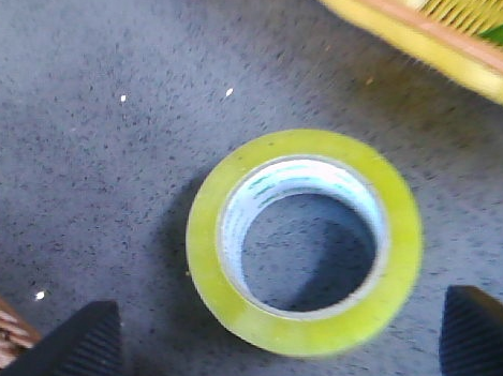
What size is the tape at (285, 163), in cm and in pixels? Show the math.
Actual span ≈ 11.4 cm
Edge pixels: (187, 243), (420, 243)
Span in pixels = 420 − 187 = 233 px
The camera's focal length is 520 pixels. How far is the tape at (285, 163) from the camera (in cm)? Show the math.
Distance from the camera = focal length × actual span / span in pixels = 520 × 11.4 / 233 = 25.4 cm
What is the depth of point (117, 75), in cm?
36.3
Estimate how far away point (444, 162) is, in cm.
30.6
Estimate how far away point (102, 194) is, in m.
0.330
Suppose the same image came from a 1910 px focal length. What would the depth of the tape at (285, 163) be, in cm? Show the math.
Distance from the camera = focal length × actual span / span in pixels = 1910 × 11.4 / 233 = 93.5 cm
